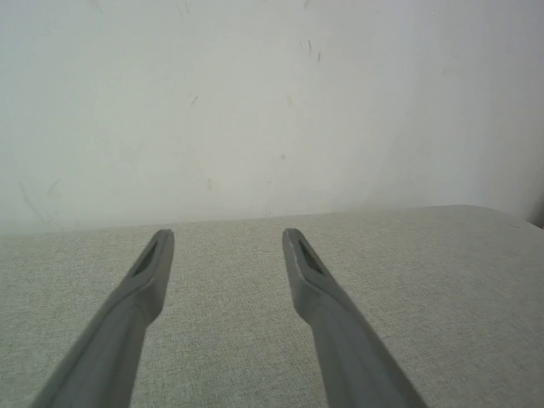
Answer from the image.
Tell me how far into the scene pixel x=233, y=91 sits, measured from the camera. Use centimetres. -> 39
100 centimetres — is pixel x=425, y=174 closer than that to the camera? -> Yes.
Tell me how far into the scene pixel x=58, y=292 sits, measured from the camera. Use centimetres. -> 20
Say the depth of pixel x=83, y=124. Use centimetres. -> 33
